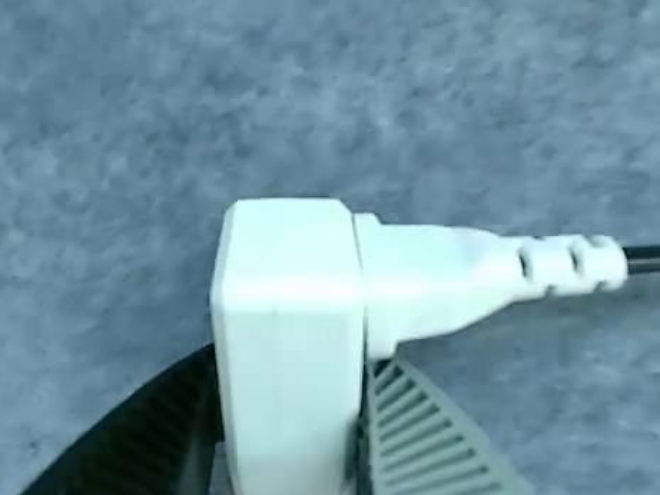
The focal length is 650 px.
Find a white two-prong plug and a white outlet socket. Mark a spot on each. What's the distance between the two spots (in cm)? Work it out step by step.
White two-prong plug: at (457, 279), depth ≈ 9.6 cm
White outlet socket: at (285, 344), depth ≈ 9.4 cm
Offset across the image ≈ 2.7 cm
Depth offset = 9.6 - 9.4 = 0.2 cm
Straight-line distance = √(offset across the image² + depth offset²) = √(2.7² + 0.2²) = 2.7 cm
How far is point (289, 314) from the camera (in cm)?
9.1
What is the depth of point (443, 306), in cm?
9.8
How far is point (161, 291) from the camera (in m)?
0.12
